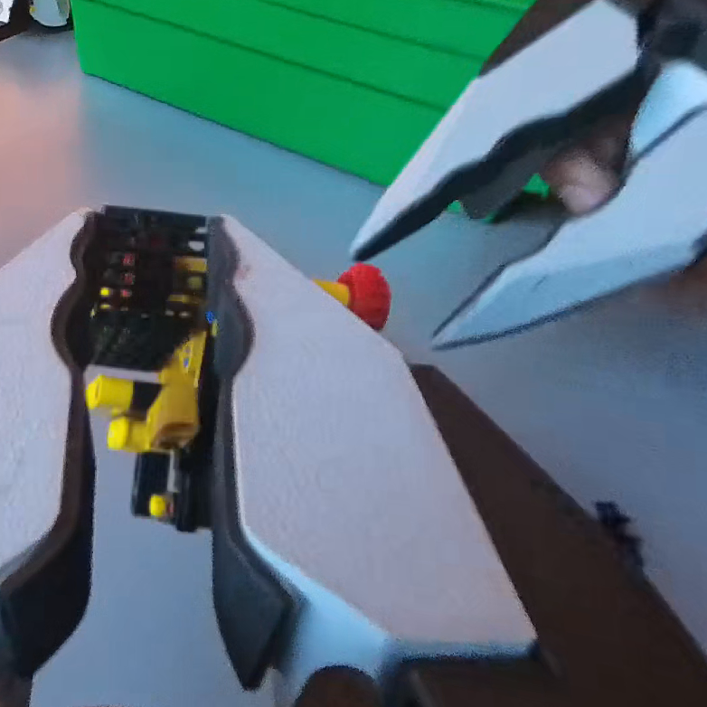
Q: distance between the green bin near column 274, row 23 and point column 121, row 431, in cm?
Answer: 27.0
What distance is the green bin near column 274, row 23 from the camera at, in cm?
Answer: 34.6
In this photo, does point column 664, row 484 lie less than 50 cm from the point the shot was taken from?
Answer: Yep.
From this vantage point, how far off is point column 290, row 514, in cm?
Answer: 7.7
Compute the depth of point column 60, row 687 in camera coordinates. Measure in cm.
Answer: 17.9
How far does the camera sit from point column 121, row 431, in cm?
Answer: 14.3
Is point column 662, row 436 set back farther from the camera than point column 481, row 160?
Answer: Yep.
Camera-to-point column 398, row 431 range, in cm?
Answer: 9.0
